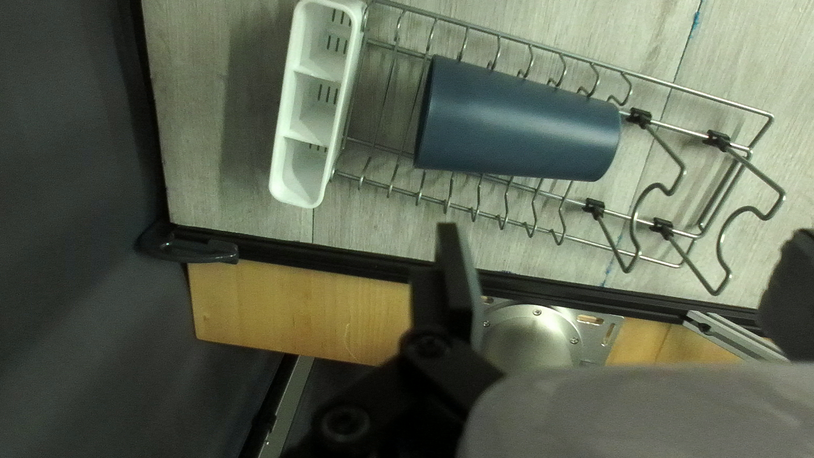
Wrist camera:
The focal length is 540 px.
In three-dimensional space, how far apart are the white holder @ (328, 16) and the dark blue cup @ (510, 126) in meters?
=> 0.151
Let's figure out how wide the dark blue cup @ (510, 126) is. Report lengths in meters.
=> 0.072
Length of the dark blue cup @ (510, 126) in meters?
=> 0.153
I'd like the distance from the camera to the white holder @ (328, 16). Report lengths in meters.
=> 0.365
